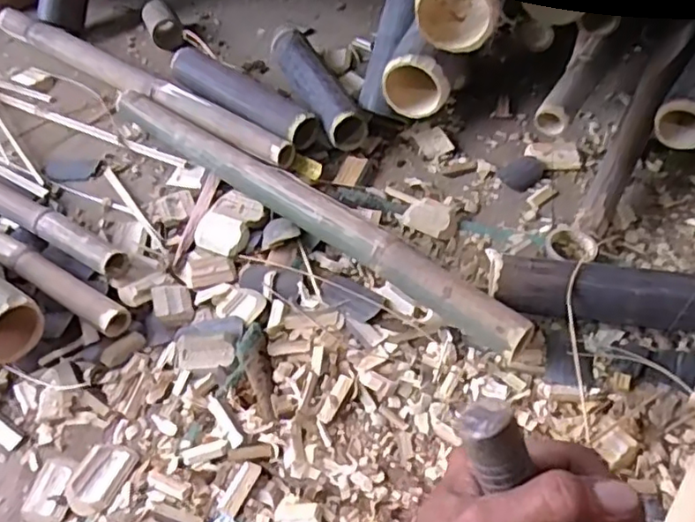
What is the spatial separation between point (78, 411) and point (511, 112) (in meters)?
0.645

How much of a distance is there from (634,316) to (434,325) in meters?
0.191

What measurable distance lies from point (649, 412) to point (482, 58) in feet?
1.821

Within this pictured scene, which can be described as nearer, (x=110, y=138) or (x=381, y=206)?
(x=381, y=206)

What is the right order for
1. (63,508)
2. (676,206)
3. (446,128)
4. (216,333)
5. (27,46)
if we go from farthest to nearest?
(27,46), (446,128), (676,206), (216,333), (63,508)

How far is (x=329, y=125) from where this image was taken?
795 millimetres

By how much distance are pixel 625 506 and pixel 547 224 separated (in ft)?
1.667

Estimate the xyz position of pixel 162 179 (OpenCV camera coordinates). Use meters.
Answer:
(-0.244, -0.108, 0.822)

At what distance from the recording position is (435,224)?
723 millimetres

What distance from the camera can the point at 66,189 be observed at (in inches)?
32.27

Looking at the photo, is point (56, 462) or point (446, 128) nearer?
point (56, 462)

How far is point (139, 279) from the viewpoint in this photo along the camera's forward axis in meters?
0.695

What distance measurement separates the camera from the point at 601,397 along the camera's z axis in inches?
23.01

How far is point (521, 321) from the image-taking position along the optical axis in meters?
0.589

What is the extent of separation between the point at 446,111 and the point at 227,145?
0.300 m

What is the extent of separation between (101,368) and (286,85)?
1.631 ft

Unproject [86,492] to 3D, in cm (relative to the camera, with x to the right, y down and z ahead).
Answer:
(-23.4, 20.8, 55.9)

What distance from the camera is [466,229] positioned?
2.404 ft

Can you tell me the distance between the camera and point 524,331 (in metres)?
0.578

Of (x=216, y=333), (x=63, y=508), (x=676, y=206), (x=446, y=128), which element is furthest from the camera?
(x=446, y=128)

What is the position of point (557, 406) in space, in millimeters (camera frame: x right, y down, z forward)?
(195, 135, 578)

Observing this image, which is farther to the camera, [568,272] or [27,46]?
[27,46]

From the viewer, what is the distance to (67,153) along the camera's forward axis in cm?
86.3
